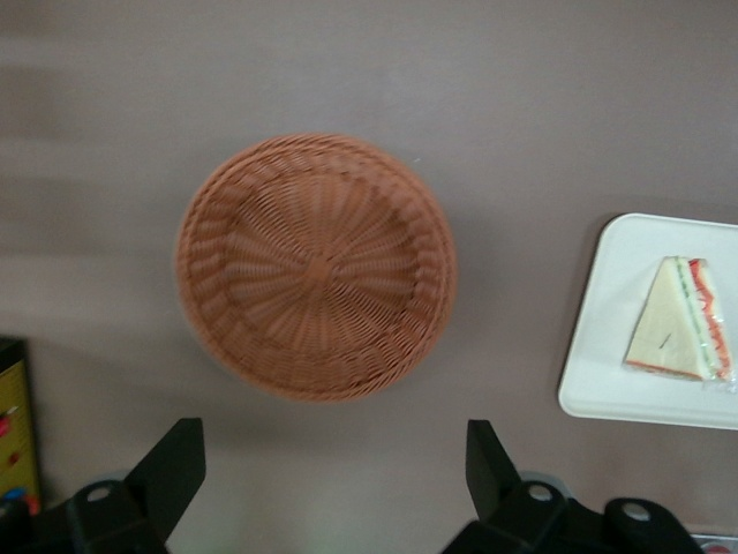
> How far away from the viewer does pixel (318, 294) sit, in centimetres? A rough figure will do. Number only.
52
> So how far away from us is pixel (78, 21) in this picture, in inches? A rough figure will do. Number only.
18
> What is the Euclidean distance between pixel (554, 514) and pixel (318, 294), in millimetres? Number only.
438
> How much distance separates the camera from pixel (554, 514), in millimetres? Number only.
96
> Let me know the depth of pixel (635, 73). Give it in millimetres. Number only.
468
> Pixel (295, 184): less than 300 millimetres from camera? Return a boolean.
False
